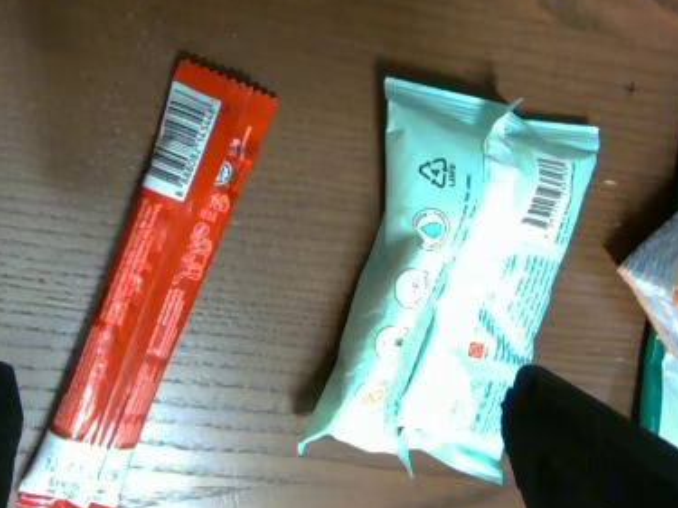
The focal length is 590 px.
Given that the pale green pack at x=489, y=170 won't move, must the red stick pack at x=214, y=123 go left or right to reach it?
right
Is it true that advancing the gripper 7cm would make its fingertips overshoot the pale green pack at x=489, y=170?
no
